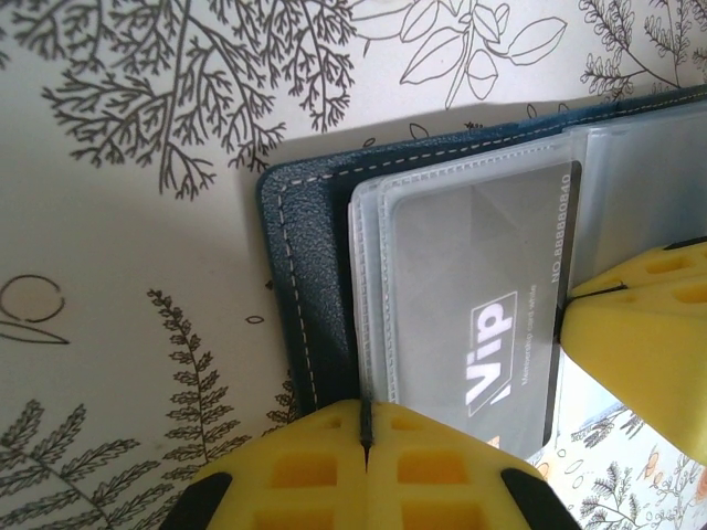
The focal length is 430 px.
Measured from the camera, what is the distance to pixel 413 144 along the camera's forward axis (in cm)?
8.5

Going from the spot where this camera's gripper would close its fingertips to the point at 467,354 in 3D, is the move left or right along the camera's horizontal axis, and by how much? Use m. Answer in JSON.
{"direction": "right", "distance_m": 0.024}

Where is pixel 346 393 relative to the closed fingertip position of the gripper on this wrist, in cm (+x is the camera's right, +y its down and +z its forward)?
(-0.4, -0.8, -0.4)

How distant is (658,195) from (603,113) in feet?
0.128

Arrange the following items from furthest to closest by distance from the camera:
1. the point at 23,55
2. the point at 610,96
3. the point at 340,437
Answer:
1. the point at 610,96
2. the point at 340,437
3. the point at 23,55

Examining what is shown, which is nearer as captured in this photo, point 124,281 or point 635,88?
point 124,281

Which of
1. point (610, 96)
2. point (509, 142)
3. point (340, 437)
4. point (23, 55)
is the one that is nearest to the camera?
point (23, 55)

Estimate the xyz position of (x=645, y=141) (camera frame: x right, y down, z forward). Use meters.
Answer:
(0.084, -0.036, 0.124)

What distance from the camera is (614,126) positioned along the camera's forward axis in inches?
4.47

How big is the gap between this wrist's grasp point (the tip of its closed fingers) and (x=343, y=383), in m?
0.012

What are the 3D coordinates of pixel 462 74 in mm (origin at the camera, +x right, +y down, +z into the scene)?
(22, -40, 89)

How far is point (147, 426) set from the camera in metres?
0.074

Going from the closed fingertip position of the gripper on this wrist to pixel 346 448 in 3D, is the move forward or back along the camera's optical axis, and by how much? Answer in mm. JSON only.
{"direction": "back", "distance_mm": 24}

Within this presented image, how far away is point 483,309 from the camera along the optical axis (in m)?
0.097

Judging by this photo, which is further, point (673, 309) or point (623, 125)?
point (623, 125)

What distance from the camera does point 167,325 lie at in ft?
0.233

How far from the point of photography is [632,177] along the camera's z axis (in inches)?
4.88

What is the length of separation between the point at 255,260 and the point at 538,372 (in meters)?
0.084

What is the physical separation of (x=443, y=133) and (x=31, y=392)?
8.6cm

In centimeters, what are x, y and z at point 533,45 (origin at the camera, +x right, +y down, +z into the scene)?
(4.0, -5.0, 9.8)

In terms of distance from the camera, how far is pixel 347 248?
0.081 metres

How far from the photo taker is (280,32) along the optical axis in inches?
2.70

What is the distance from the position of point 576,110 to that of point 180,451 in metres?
0.120

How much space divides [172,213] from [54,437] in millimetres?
40

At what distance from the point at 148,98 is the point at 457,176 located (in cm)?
5.5

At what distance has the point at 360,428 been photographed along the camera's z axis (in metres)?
0.076

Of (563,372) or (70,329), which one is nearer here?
(70,329)
